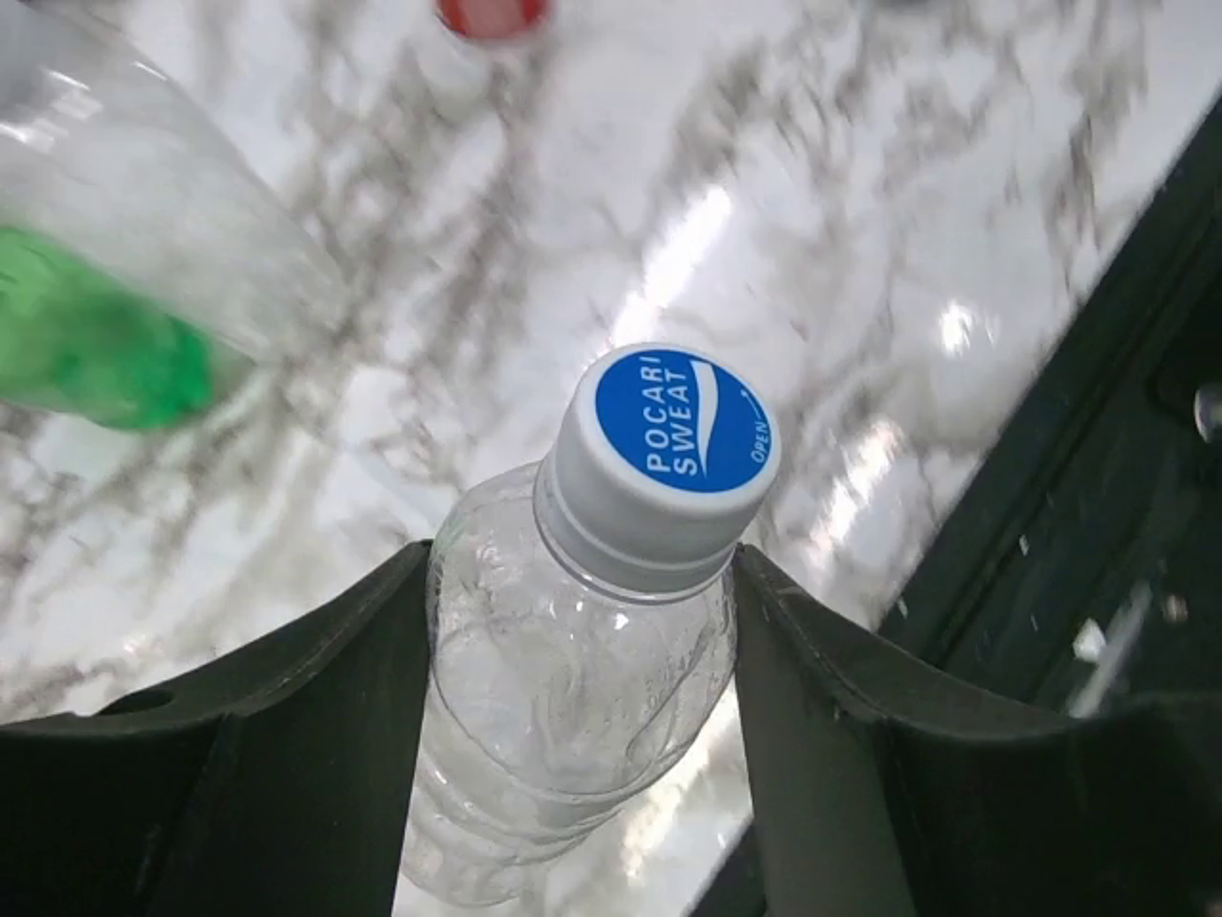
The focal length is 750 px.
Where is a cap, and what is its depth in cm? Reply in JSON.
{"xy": [655, 478], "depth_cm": 10.5}
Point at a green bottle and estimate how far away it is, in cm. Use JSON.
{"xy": [90, 348], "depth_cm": 25.7}
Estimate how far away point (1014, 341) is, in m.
0.38
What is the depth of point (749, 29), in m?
0.40
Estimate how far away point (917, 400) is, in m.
0.37
